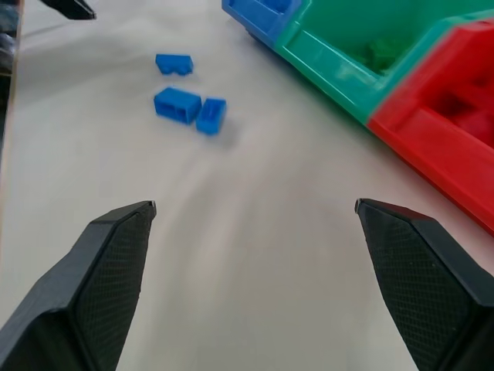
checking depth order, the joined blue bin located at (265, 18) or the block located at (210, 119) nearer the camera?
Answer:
the block
